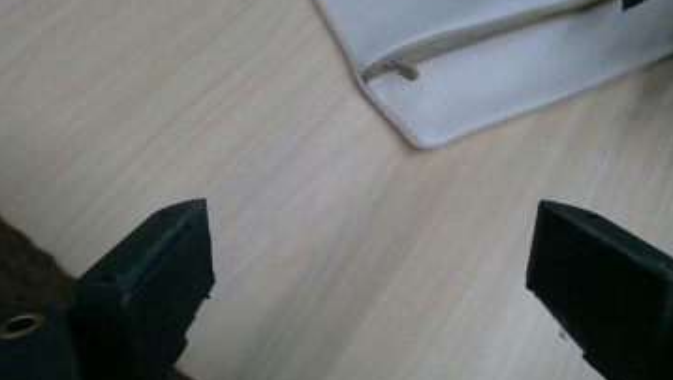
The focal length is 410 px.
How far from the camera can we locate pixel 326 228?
0.253 meters

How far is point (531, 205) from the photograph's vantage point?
0.265 meters

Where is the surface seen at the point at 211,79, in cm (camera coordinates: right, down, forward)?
(-9.2, -8.1, 30.0)

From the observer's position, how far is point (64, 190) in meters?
0.258

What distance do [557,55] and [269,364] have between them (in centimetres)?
30.5

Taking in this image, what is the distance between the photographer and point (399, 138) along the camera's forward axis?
284 mm

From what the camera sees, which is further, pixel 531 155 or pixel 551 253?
pixel 531 155

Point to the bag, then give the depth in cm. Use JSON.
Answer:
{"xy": [484, 55], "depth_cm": 30.9}

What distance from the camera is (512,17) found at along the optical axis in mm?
307

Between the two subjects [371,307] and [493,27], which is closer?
[371,307]

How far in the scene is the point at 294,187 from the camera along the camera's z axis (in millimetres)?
265

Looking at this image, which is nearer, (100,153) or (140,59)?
(100,153)

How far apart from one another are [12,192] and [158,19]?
0.545 ft

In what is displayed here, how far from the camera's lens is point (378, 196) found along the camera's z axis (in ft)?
0.866

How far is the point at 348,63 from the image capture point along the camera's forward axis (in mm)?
312

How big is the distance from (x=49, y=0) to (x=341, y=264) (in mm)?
319

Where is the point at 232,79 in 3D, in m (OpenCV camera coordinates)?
(-0.077, -0.081, 0.301)

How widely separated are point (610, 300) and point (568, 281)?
11 millimetres
